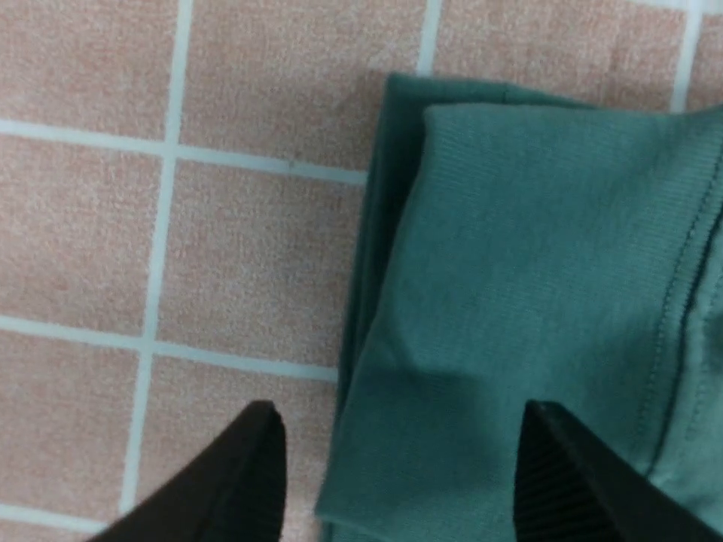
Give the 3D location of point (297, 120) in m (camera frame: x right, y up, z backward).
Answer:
(-0.013, 0.031, -0.142)

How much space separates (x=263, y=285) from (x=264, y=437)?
0.163 ft

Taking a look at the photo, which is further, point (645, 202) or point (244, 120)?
point (244, 120)

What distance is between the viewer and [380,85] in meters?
0.140

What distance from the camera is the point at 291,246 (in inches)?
5.66

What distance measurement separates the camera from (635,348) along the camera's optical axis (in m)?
0.123

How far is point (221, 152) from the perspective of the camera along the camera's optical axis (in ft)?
0.475

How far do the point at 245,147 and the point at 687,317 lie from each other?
9.3 cm

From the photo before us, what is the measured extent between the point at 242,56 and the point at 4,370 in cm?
8.6

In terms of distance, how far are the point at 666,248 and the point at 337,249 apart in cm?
6.4

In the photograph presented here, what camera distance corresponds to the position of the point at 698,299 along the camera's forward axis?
0.394ft

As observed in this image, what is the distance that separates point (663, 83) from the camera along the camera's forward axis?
0.429 ft

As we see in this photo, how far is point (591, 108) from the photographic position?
0.131 meters

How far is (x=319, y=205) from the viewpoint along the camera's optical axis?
14.2cm

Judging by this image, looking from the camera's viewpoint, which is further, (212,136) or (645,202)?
(212,136)

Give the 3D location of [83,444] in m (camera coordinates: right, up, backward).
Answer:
(-0.061, -0.038, -0.151)

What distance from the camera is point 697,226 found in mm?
120

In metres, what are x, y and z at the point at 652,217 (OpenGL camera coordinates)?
(0.052, 0.010, -0.121)

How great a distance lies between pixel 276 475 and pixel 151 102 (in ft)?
0.275

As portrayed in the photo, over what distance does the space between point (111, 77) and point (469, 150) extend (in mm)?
79

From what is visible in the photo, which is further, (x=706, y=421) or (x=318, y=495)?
(x=318, y=495)
